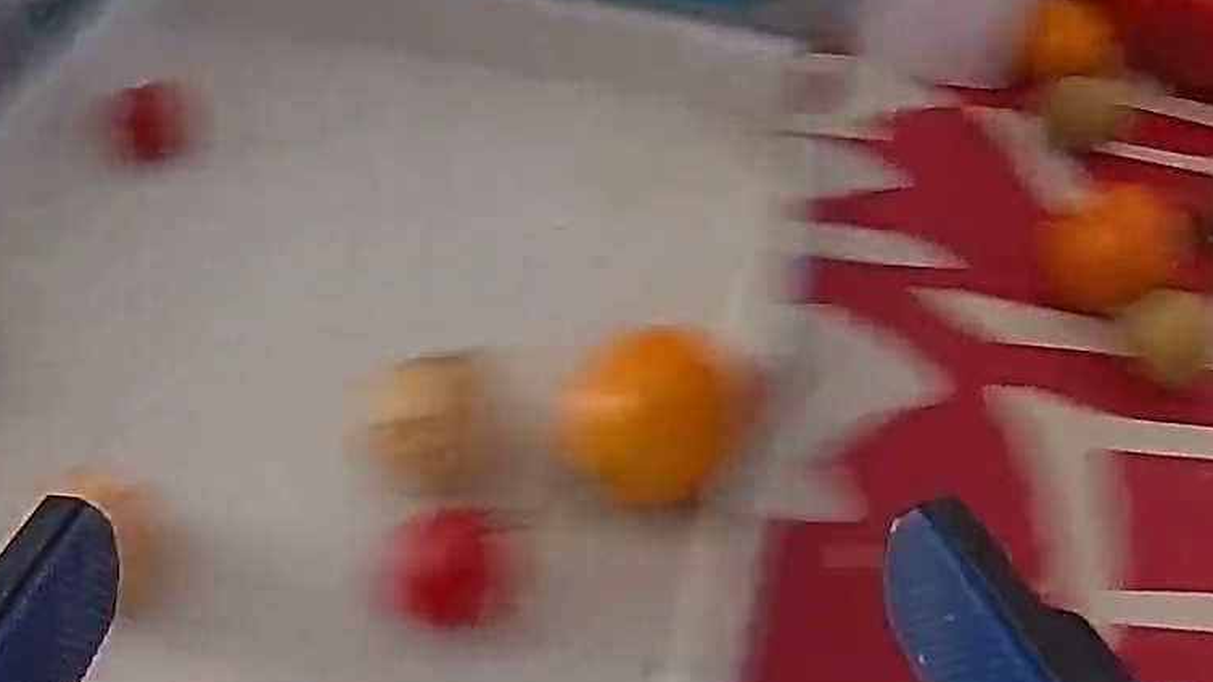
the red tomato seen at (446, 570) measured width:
2.4 cm.
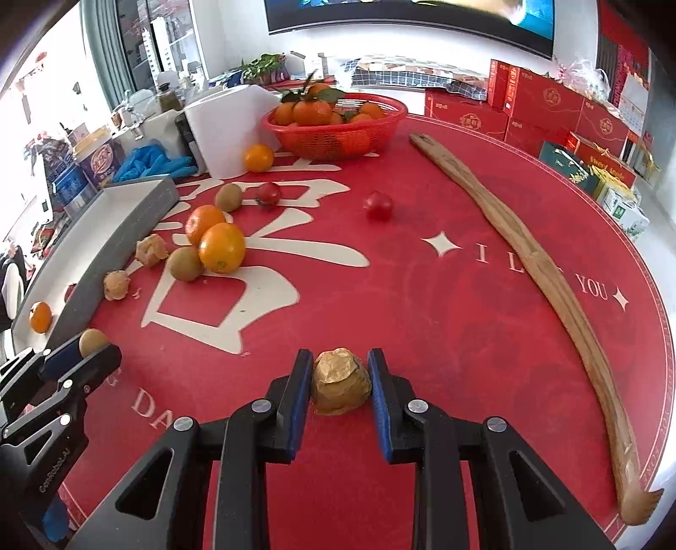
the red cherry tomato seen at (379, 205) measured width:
2.2 cm.
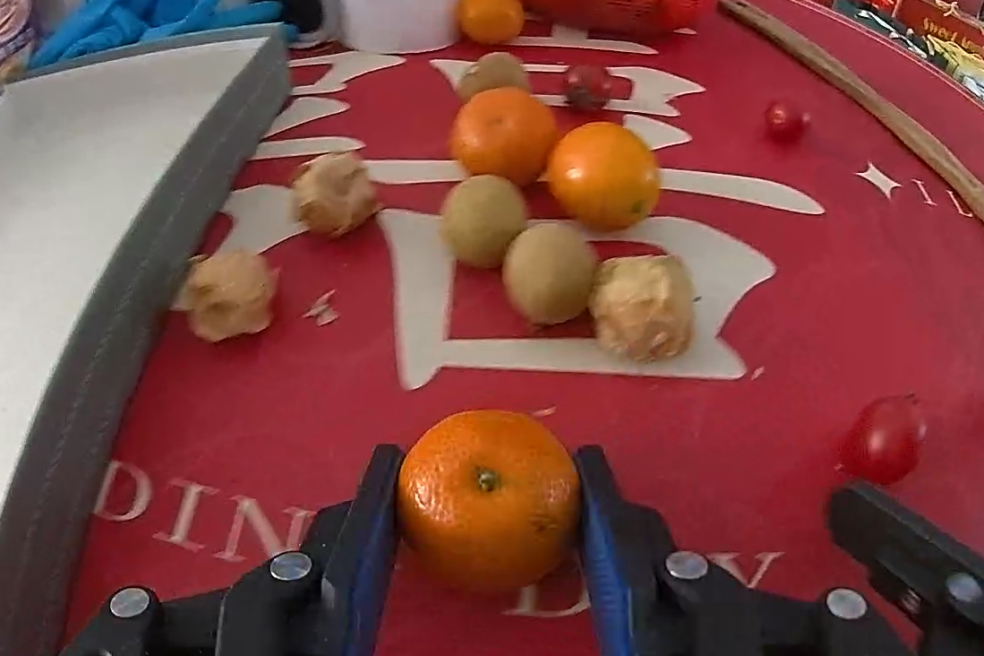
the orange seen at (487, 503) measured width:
3.5 cm.
